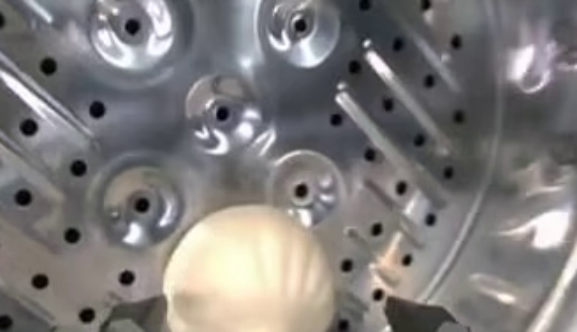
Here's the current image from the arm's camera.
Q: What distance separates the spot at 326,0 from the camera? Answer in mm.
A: About 271 mm from the camera.
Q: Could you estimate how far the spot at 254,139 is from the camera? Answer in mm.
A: That's 270 mm.
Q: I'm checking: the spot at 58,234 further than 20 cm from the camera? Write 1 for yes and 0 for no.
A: 1
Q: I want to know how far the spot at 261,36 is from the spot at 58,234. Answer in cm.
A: I'd say 13.0 cm.
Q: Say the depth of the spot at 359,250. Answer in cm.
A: Roughly 29.3 cm.
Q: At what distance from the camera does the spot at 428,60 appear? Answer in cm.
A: I'd estimate 28.6 cm.
